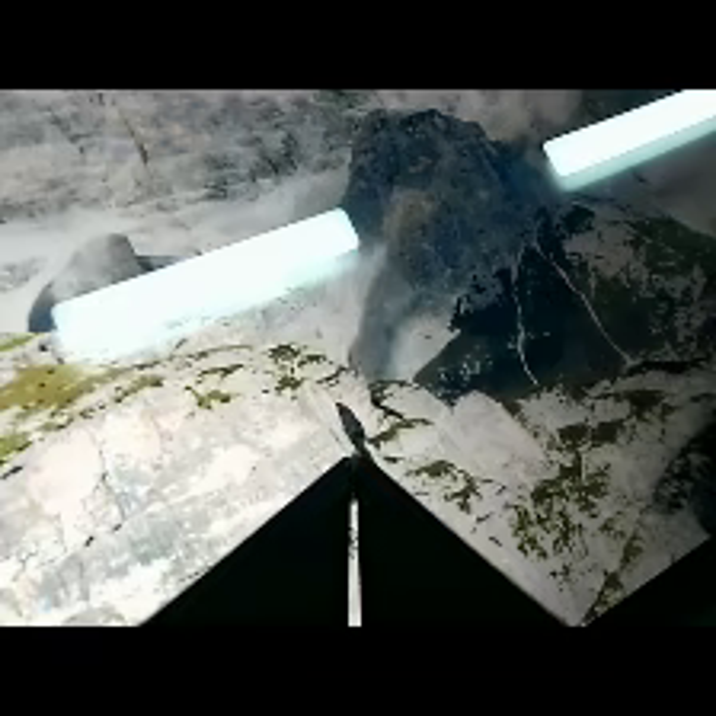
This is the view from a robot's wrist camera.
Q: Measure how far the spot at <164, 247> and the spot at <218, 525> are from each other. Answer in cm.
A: approximately 17.1 cm
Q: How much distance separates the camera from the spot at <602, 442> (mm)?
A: approximately 518 mm
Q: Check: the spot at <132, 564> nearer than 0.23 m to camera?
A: no
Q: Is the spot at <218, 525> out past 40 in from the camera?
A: no
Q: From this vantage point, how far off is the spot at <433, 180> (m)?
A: approximately 0.544 m
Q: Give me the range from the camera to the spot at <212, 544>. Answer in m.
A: approximately 0.414 m
